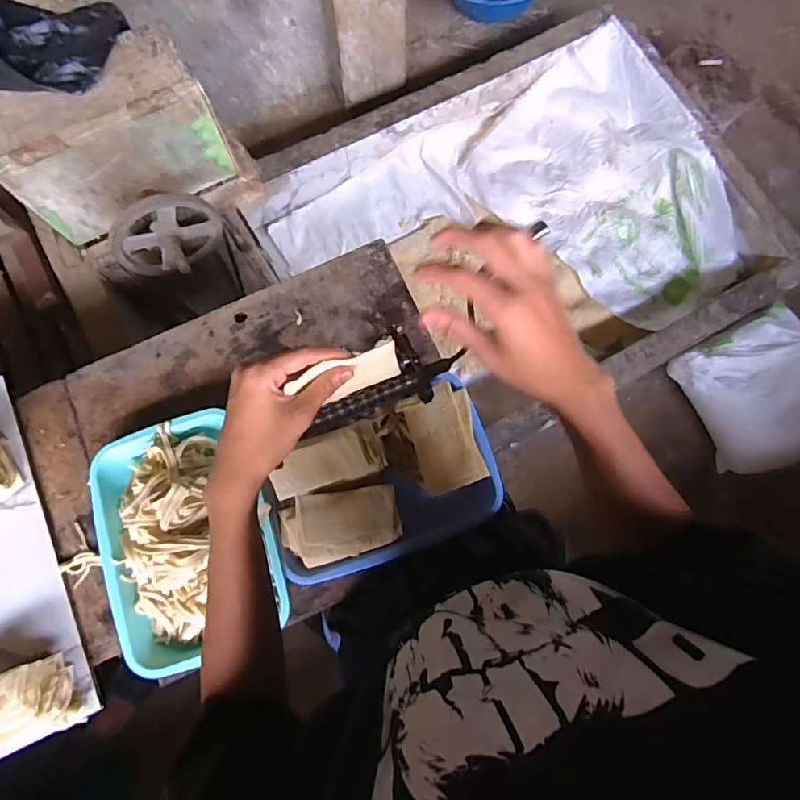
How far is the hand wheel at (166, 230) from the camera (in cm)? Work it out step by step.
Endpoints: (108, 237), (224, 236)
Actual size ≈ 21.8 cm
Size in pixels = sqrt((224 - 108)^2 + (237 - 236)^2) = 116 px
Focal length ≈ 500 px
Depth = focal length * actual size / size in pixels = 500 * 21.8 / 116 = 94.0 cm
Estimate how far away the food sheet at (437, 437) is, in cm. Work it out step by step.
Endpoints: (438, 382), (473, 483)
Actual size ≈ 14.4 cm
Size in pixels = sqrt((473 - 438)^2 + (483 - 382)^2) = 107 px
Depth = focal length * actual size / size in pixels = 500 * 14.4 / 107 = 67.3 cm
